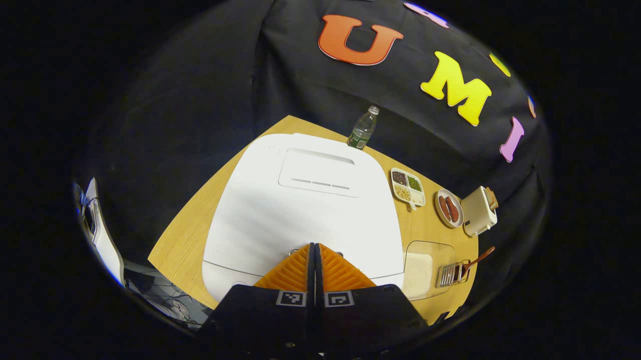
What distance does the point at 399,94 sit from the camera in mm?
457

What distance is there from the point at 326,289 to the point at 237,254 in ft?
0.314

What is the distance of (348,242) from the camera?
6.25 inches

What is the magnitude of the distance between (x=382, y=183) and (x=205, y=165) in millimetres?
763

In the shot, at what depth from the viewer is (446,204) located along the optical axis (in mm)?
499

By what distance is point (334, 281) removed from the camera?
0.086 meters

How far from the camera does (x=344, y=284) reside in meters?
0.083

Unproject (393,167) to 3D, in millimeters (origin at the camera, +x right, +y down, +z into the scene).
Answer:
(280, -68, 562)

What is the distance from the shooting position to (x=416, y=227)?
0.401m

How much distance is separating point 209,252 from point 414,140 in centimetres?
74.5

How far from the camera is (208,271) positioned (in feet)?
0.328

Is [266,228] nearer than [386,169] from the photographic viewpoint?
Yes

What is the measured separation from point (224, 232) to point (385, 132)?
25.97 inches

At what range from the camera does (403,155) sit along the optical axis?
0.646 m

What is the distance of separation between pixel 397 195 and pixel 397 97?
0.414 m

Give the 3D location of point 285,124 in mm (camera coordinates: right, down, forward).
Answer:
(-130, -251, 560)

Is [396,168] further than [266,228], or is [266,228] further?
[396,168]

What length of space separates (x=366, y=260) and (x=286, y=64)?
2.366 ft

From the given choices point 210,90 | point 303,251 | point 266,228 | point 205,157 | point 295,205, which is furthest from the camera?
point 205,157

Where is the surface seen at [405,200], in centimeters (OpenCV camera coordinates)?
(26.5, 6.1, 44.4)

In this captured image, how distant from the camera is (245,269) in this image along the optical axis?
117mm

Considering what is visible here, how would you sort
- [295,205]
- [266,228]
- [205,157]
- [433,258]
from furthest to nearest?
[205,157], [433,258], [295,205], [266,228]
